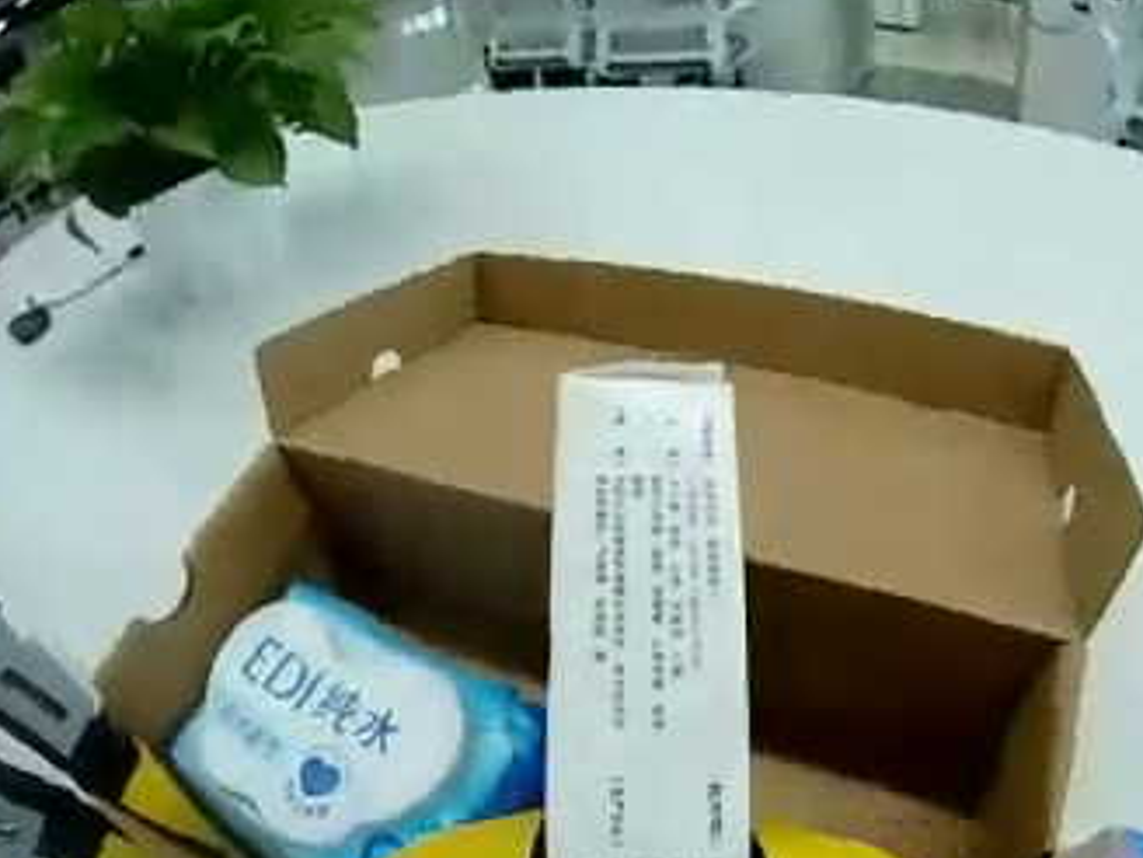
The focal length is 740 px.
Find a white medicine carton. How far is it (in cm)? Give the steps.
Position in the image: (639, 695)
Edges: (548, 753), (747, 753)
Span in pixels = 747 − 548 = 199 px
True span ≈ 2.7 cm
Distance = focal length × true span ÷ span in pixels = 740 × 2.7 ÷ 199 = 10.0 cm
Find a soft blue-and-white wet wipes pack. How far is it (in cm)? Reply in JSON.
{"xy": [343, 730], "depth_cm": 21.4}
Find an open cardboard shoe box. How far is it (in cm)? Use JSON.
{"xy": [848, 469], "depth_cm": 25.2}
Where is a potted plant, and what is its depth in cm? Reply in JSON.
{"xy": [186, 68], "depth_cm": 42.6}
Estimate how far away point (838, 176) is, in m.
0.586
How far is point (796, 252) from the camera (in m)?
0.493
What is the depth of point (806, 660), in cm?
21.5
